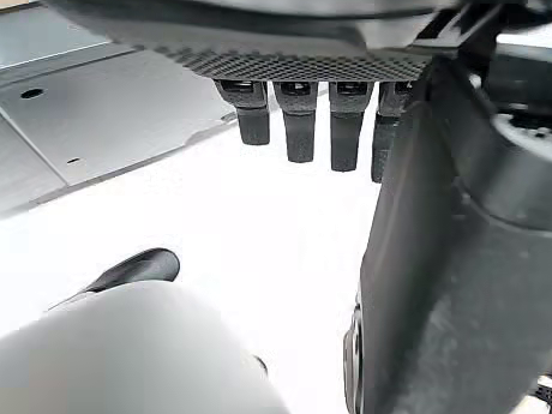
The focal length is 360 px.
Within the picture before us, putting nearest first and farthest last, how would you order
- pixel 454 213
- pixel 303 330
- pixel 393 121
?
pixel 454 213 < pixel 393 121 < pixel 303 330

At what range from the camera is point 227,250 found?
61.4cm

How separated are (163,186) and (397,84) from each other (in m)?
0.52

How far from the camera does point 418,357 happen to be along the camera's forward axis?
0.07 meters

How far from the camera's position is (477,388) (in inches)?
2.92

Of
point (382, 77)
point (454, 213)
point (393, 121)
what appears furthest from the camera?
point (393, 121)

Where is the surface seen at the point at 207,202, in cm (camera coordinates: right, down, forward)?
(-10.8, -0.9, 60.3)

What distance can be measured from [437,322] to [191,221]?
21.72 inches

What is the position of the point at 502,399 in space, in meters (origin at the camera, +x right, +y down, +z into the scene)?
(0.047, 0.040, 0.074)

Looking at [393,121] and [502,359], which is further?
[393,121]

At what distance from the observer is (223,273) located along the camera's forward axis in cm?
61.0

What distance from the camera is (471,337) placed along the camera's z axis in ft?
0.22

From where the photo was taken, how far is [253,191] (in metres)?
0.63

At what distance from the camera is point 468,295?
0.06 metres

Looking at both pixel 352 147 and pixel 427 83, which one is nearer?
pixel 427 83

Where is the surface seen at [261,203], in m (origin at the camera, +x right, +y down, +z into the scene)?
(-0.024, -0.008, 0.636)

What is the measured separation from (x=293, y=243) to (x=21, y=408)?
0.51 m

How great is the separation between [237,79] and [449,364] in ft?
0.27

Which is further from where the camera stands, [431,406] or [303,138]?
[303,138]

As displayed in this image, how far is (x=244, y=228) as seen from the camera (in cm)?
62.5

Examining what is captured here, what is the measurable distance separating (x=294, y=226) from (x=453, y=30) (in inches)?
23.75

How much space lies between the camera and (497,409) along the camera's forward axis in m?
0.08

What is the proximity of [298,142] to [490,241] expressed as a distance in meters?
0.11
